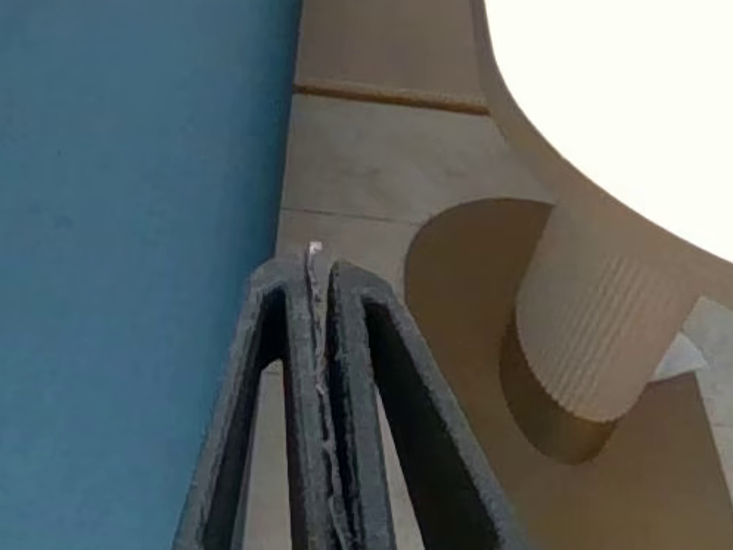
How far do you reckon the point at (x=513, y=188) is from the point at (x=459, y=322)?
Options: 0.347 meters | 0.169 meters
0.347 meters
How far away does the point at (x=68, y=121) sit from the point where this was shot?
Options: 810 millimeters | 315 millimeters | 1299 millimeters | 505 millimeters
810 millimeters
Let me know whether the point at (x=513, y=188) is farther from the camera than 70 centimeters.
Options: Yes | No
Yes
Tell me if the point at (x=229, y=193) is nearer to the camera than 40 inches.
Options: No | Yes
Yes
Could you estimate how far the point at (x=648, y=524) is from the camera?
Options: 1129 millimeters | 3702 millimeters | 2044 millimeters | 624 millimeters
1129 millimeters
